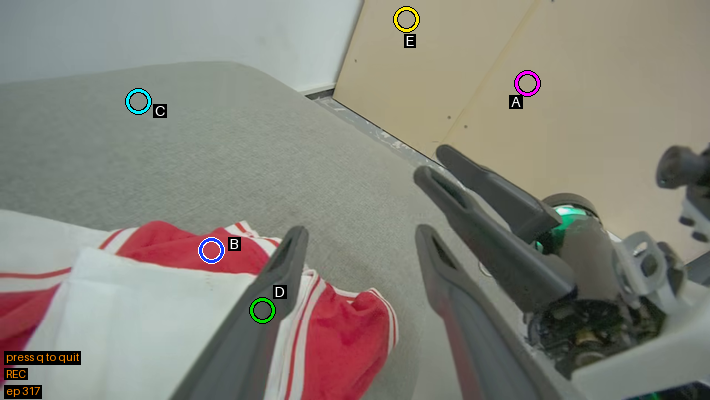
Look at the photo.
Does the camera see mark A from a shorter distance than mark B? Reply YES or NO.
NO.
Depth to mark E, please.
Roughly 1097 mm.
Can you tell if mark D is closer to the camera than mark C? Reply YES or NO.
YES.
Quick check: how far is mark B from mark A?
Roughly 1200 mm.
